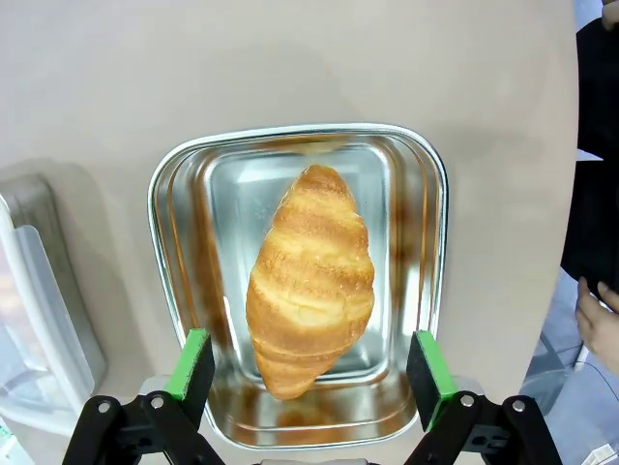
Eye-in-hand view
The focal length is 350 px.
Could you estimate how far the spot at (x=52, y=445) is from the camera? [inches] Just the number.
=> 11.2
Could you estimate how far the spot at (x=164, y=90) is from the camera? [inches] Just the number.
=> 6.7
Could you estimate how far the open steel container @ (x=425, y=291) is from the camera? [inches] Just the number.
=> 6.5
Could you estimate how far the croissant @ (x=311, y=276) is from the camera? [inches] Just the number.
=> 6.2
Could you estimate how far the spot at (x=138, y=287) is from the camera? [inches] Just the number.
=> 8.3
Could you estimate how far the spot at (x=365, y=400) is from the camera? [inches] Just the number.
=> 8.5
